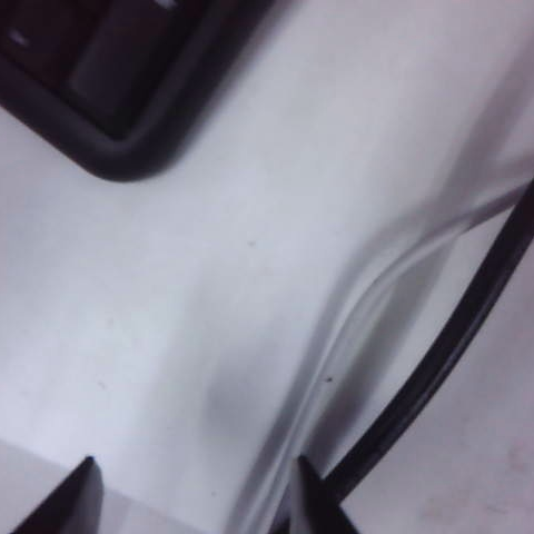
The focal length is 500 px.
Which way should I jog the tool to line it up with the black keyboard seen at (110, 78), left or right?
left
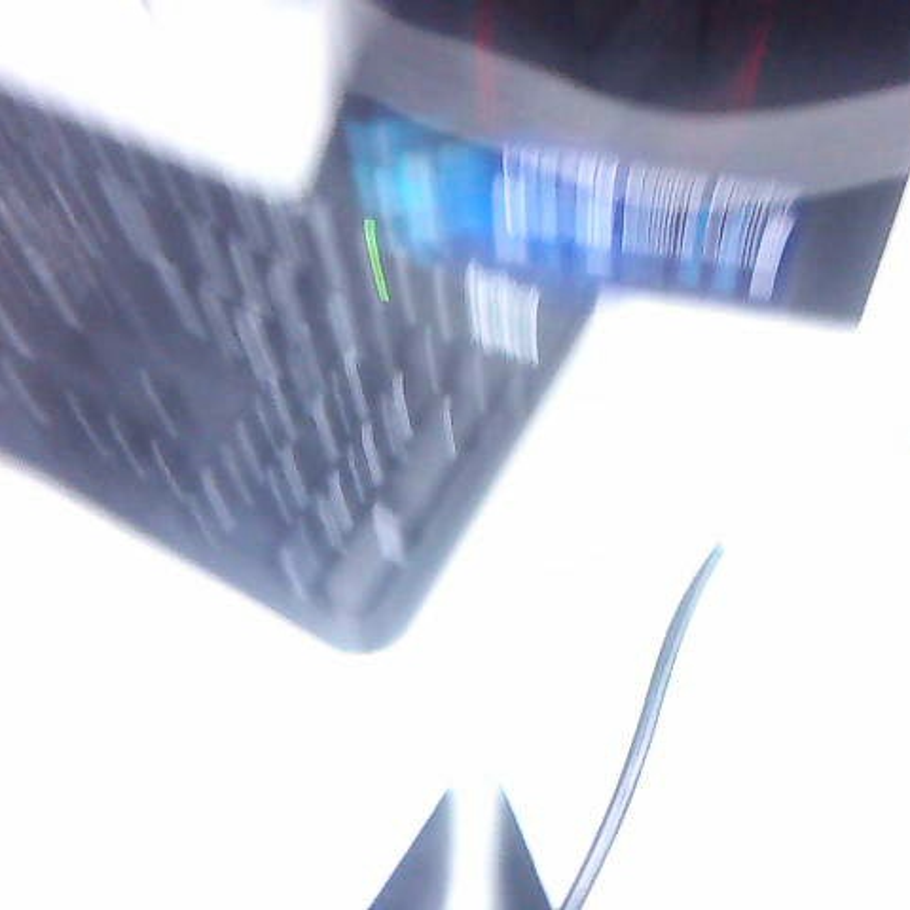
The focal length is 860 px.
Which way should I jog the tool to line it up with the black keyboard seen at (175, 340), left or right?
left
